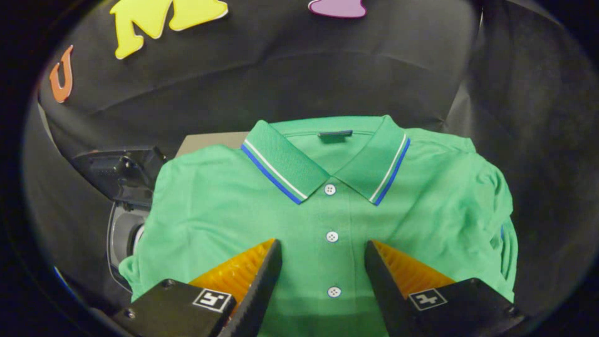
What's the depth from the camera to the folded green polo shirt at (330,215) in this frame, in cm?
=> 14
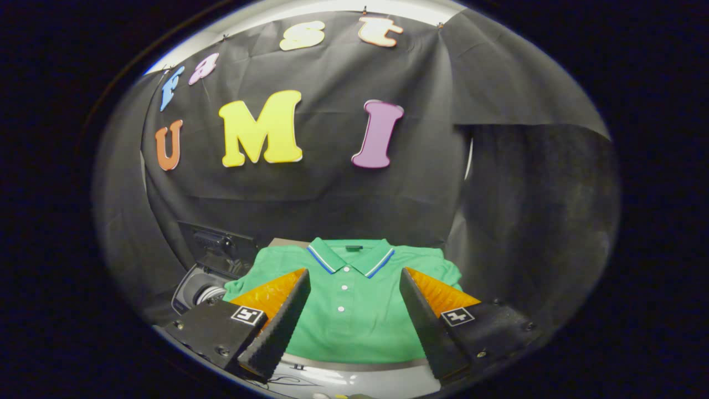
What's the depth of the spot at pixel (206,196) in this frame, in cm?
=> 63
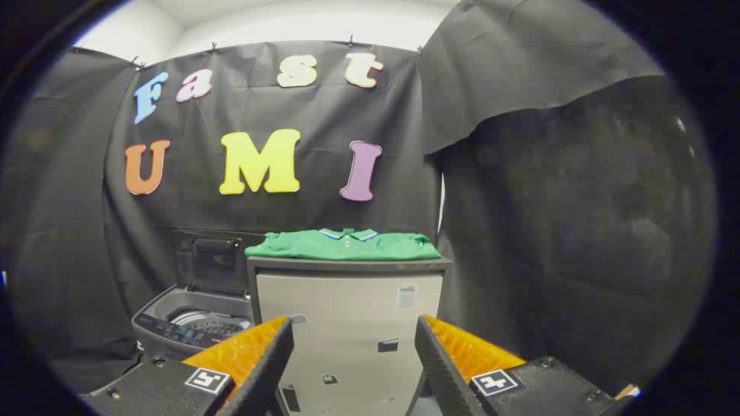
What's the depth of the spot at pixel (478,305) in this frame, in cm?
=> 76
